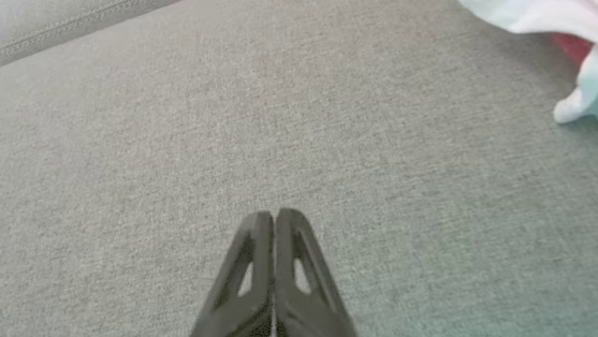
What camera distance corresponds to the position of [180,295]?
0.552ft

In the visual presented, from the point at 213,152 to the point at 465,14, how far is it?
127 millimetres

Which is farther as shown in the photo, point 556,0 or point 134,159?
point 134,159

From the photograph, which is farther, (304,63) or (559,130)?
(304,63)

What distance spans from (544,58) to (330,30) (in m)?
0.099

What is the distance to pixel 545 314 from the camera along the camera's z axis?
137 millimetres

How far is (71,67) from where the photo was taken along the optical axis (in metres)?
0.332

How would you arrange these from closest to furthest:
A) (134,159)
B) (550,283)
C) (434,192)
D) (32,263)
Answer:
(550,283)
(434,192)
(32,263)
(134,159)

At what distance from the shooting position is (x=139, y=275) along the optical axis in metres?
0.179

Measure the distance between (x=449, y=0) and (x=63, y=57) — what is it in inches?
10.01

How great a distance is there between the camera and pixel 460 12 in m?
0.242

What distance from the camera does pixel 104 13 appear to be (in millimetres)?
562

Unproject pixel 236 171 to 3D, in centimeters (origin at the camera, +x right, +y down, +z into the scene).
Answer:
(-2.4, 0.1, 20.3)

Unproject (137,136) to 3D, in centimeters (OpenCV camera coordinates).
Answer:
(-7.3, -1.4, 23.8)

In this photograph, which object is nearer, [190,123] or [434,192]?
[434,192]

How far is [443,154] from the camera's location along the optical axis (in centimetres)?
18.2

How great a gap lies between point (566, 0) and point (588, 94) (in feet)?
0.118

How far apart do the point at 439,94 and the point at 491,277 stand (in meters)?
0.081

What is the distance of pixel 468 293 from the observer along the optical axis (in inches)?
5.74

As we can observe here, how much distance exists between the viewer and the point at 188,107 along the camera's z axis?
0.800ft

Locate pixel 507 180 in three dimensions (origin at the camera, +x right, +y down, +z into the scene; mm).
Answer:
(64, 4, 168)

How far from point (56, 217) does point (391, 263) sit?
0.140m

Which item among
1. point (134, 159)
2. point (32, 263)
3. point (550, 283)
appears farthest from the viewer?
point (134, 159)
